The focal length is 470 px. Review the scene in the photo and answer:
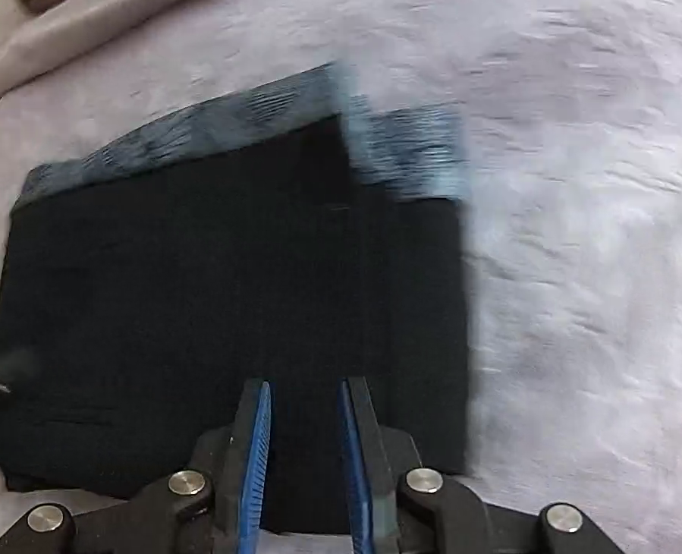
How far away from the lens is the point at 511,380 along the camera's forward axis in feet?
0.588

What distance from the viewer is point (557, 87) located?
20.0 cm

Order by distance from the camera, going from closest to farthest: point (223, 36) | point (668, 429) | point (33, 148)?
1. point (668, 429)
2. point (223, 36)
3. point (33, 148)

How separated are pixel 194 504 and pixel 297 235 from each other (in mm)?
119

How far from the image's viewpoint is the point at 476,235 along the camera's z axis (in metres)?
0.205

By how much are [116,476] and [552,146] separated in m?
0.251

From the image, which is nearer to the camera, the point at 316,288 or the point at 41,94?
the point at 316,288

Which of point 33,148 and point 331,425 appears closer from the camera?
point 331,425

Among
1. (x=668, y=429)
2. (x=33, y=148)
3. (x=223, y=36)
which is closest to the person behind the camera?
(x=668, y=429)

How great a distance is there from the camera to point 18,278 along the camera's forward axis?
0.748 ft

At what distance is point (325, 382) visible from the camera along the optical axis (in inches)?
6.23

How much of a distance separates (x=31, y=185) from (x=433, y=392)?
0.877 ft

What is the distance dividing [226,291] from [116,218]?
0.081m

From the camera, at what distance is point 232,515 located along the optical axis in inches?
2.77

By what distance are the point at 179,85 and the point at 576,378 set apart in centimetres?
29.7

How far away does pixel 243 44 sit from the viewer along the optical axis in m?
0.275

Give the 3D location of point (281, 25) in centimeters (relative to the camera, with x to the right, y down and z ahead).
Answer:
(-3.5, -16.1, 26.6)

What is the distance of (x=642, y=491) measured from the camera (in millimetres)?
142

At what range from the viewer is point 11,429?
0.204m

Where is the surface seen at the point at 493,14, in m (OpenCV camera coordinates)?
(0.086, -0.141, 0.216)

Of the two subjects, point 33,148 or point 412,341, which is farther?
point 33,148

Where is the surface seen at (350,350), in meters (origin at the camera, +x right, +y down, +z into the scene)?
(0.003, 0.025, 0.159)

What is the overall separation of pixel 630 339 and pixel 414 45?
18.3 centimetres
